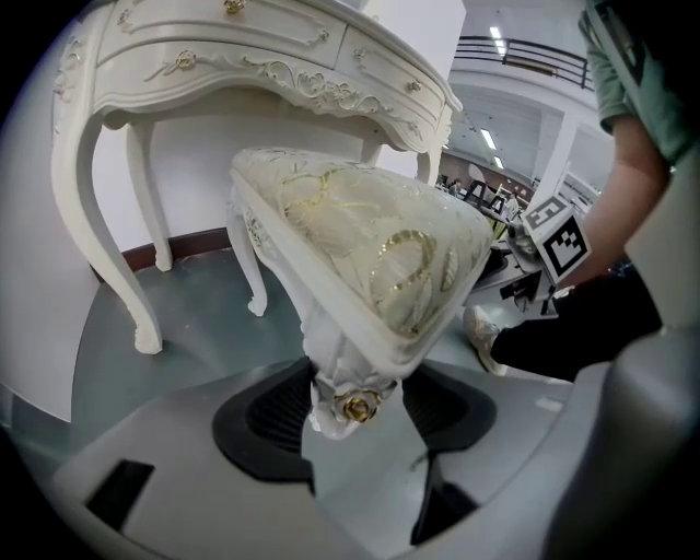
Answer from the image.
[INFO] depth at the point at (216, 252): 0.610 meters
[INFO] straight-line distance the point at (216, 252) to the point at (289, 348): 0.560 meters
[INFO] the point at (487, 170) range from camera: 4.132 meters
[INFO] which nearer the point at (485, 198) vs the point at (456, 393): The point at (456, 393)
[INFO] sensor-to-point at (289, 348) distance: 0.435 meters
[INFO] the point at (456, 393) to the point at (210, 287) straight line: 0.709 meters
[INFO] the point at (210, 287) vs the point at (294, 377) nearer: The point at (294, 377)
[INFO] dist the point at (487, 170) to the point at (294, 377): 7.329 meters
